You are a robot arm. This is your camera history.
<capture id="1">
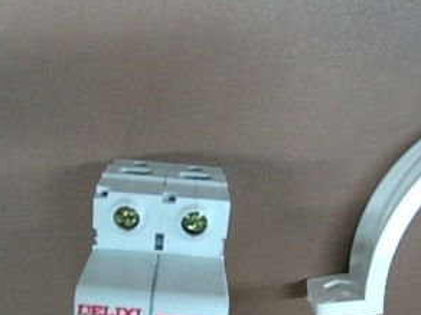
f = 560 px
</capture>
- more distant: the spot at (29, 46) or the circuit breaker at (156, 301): the spot at (29, 46)
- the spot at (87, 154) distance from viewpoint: 18 cm
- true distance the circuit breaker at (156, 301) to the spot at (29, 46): 9 cm
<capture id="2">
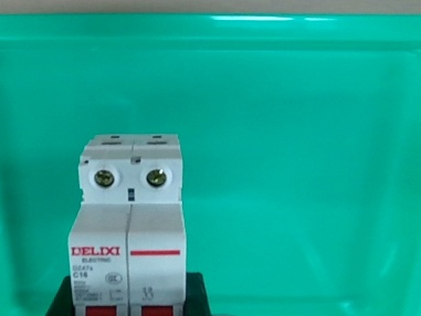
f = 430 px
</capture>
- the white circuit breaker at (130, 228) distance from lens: 13 cm
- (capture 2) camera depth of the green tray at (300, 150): 30 cm
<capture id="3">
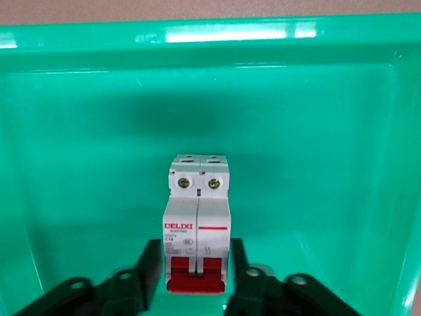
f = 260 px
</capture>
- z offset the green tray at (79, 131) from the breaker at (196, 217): 5 cm
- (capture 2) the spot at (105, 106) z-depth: 28 cm
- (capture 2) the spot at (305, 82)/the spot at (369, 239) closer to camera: the spot at (305, 82)
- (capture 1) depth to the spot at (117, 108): 18 cm
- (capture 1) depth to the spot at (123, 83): 18 cm
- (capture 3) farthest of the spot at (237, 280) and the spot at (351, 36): the spot at (351, 36)
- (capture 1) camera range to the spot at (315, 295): 18 cm
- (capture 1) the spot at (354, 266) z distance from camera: 19 cm
